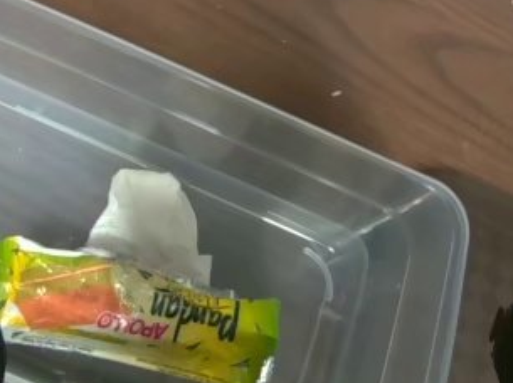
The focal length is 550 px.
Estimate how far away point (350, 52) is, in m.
0.383
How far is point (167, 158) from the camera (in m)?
0.312
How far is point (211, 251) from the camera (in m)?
0.301
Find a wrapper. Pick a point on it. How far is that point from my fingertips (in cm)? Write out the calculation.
Where the fingertips would meet: pixel (240, 335), depth ≈ 9.5 cm
Wrapper: pixel (74, 301), depth ≈ 24.6 cm
Ahead = object depth − fingertip depth = 24.6 − 9.5 = 15.1 cm
Right of the fingertips ≈ -7.6 cm
Down from the fingertips ≈ 3.8 cm
Total distance = √(ahead² + right² + down²) = √(15.1² + (-7.6)² + 3.8²) = 17.3 cm
